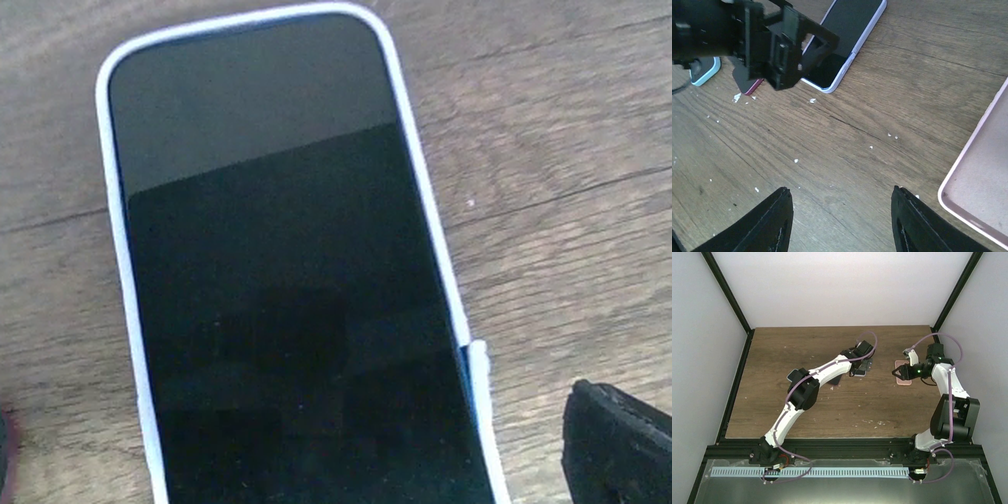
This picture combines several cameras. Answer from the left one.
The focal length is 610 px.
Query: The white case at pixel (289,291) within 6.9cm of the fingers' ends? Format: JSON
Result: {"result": true}
